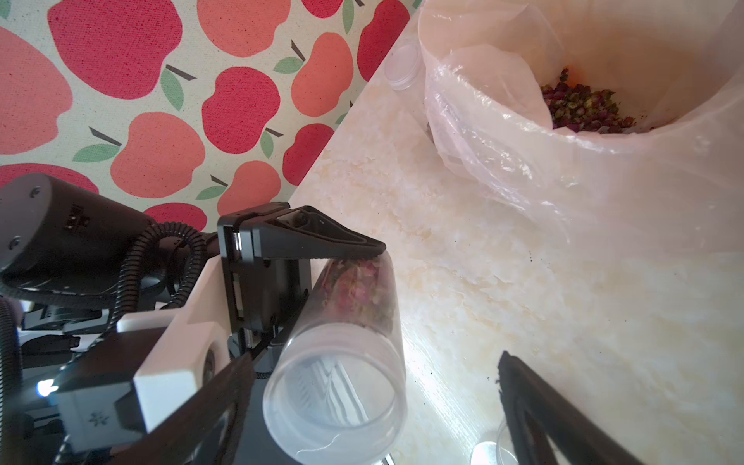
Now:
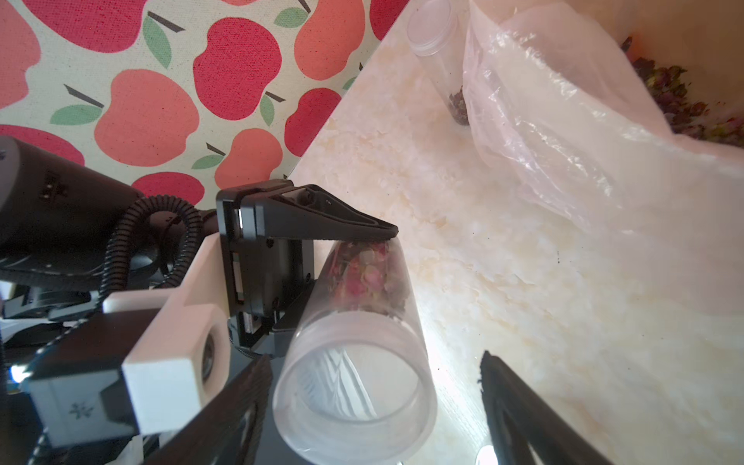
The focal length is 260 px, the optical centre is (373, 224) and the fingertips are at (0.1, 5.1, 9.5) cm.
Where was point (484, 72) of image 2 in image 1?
[434, 95]
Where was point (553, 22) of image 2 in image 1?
[475, 57]
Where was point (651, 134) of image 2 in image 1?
[539, 126]
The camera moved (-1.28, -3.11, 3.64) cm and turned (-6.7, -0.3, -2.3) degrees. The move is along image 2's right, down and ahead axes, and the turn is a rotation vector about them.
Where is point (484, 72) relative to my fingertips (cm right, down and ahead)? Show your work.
Match in image 1: (434, 95)
Lens distortion: small
Corrected for the turn = (434, 95) rotated by (6.7, 0.3, 2.3) degrees = (446, 57)
Shift in x = 446 - 484 = -38 px
Pixels from centre = 446 - 373 = 73 px
Depth = (focal length × move right - pixels from centre × move ahead) / shift = (260 × (-1.28) - 73 × 3.64) / (-38) = (-332.8 - 265.72) / (-38) = -598.52 / (-38) = 15.8 cm
Right of the camera ≈ 6.7 cm
Down from the camera ≈ -8.6 cm
From the fingertips = (right, down, depth) - fingertips = (6.7, -8.6, 15.8) - (0.1, 5.1, 9.5) = (6.6, -13.7, 6.3) cm
Is that point where the fingertips would close? no
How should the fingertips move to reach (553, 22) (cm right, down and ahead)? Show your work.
Match in image 1: (475, 57)
Lens distortion: small
Corrected for the turn = (475, 57) rotated by (6.7, 0.3, 2.3) degrees = (494, 15)
Shift in x = 494 - 553 = -59 px
Pixels from centre = 494 - 373 = 121 px
Depth = (focal length × move right - pixels from centre × move ahead) / shift = (260 × (-1.28) - 121 × 3.64) / (-59) = (-332.8 - 440.44) / (-59) = -773.24 / (-59) = 13.1 cm
Right of the camera ≈ 9.1 cm
Down from the camera ≈ -9.5 cm
From the fingertips = (right, down, depth) - fingertips = (9.1, -9.5, 13.1) - (0.1, 5.1, 9.5) = (9.0, -14.6, 3.6) cm
Is that point where the fingertips would close? no
